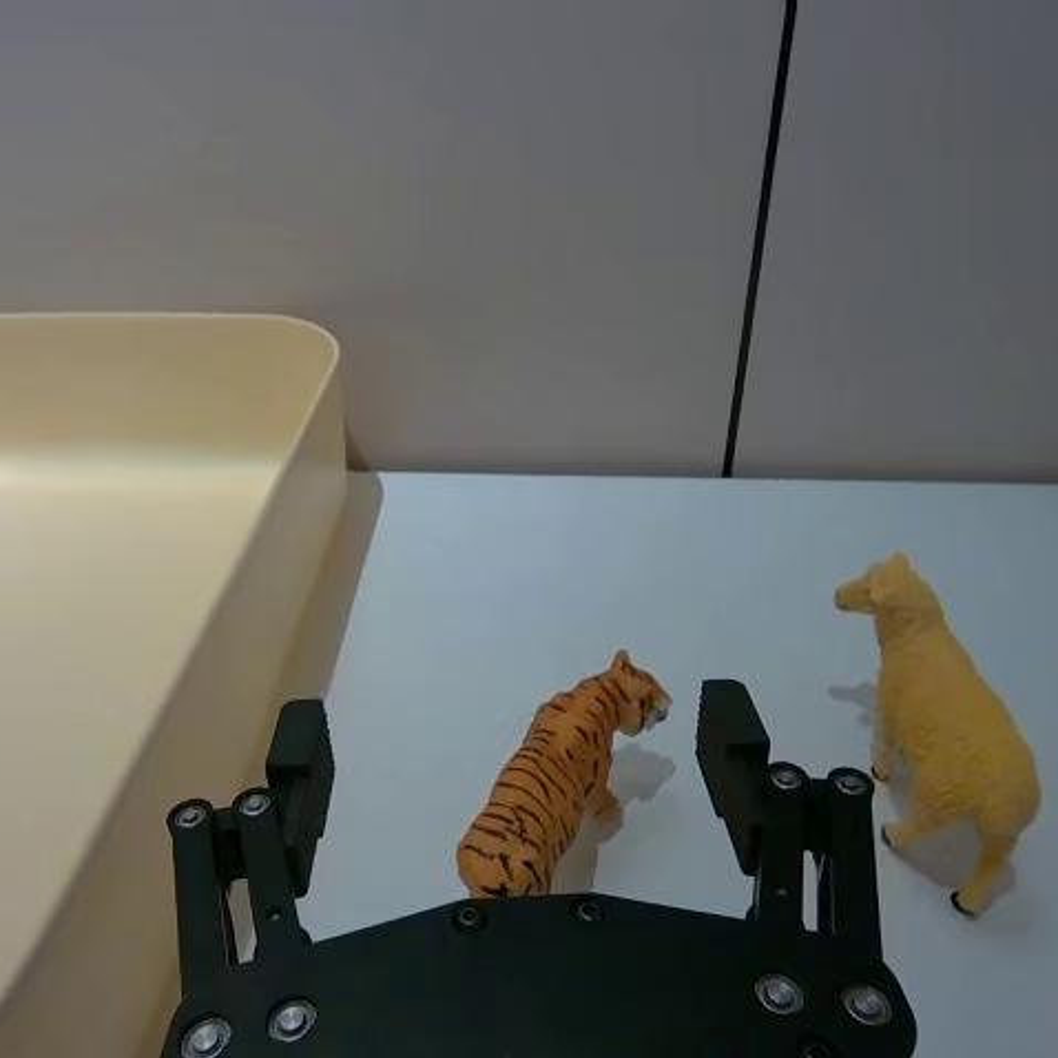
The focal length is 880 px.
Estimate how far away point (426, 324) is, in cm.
39.5
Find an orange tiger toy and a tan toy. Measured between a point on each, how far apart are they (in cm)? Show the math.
Orange tiger toy: pixel (552, 780), depth ~ 22.9 cm
Tan toy: pixel (941, 718), depth ~ 23.9 cm
Offset in the image plane ~ 10.9 cm
Depth offset = 23.9 - 22.9 = 1.0 cm
Distance = sqrt(offset in the image plane**2 + depth offset**2) = sqrt(10.9**2 + 1.0**2) = 10.9 cm
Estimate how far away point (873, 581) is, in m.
0.267
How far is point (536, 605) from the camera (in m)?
0.363
